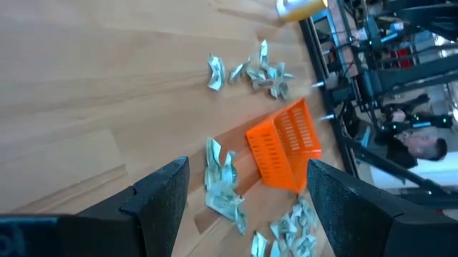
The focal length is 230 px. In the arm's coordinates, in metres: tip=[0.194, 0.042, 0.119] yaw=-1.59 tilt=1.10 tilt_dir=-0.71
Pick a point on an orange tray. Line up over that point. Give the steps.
Orange tray: at (283, 166)
Where the gripper would land: (114, 195)
Offset right in the picture ≈ 0.196 m
Offset up in the picture ≈ 0.055 m
Picture right, in the arm's axes = (cos(yaw), sin(yaw)) = (cos(-1.59), sin(-1.59)) = (-0.019, -1.000)
Picture up, in the arm's axes = (-sin(yaw), cos(yaw)) = (1.000, -0.019)
Move = offset right · picture right + offset up · picture up = 0.196 · (-0.019, -1.000) + 0.055 · (1.000, -0.019) = (0.051, -0.197) m
Target = tip + move = (0.194, 0.042) + (0.051, -0.197) = (0.245, -0.155) m
Distance to move = √(0.051² + (-0.197)²) = 0.203 m
Lined up before the move (within 0.02 m)? 0.203 ≥ 0.02, so no
